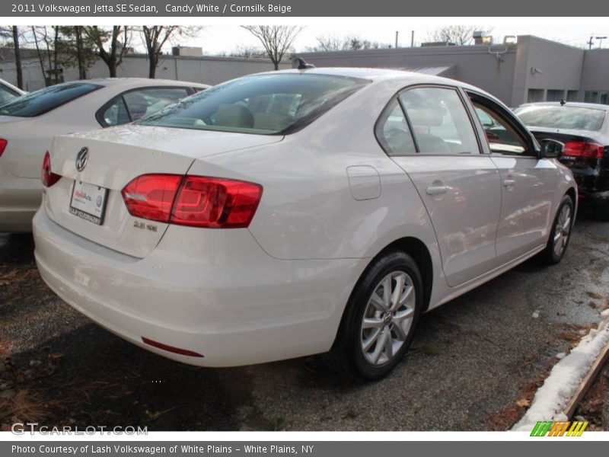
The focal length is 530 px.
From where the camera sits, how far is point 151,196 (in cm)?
218

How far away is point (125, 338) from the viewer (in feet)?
7.63

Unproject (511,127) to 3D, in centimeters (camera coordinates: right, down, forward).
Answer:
(163, -79, 416)

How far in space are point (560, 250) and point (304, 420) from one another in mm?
3611

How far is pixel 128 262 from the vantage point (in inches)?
88.0

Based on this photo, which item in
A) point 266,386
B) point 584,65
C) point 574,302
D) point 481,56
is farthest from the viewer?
point 584,65

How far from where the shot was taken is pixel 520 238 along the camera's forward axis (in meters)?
4.04

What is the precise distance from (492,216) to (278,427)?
6.65 ft

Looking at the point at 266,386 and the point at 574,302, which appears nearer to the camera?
the point at 266,386

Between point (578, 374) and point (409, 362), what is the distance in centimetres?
93

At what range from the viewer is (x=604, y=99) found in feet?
101

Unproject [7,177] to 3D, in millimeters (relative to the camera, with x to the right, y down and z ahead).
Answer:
(-2316, -401, 4129)

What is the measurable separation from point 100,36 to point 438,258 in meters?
23.0

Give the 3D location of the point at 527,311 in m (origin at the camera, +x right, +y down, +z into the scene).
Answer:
(1.68, 0.62, 3.98)

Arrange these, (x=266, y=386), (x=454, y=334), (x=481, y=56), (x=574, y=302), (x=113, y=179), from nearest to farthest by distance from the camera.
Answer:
(x=113, y=179), (x=266, y=386), (x=454, y=334), (x=574, y=302), (x=481, y=56)

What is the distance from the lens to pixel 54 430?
2355 mm

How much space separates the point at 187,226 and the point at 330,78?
1489 millimetres

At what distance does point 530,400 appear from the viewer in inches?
108

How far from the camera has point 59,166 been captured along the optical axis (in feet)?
8.98

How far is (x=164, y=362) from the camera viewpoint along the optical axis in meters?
2.98

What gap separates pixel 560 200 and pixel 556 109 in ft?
11.2

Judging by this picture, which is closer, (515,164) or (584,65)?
(515,164)

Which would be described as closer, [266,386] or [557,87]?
[266,386]
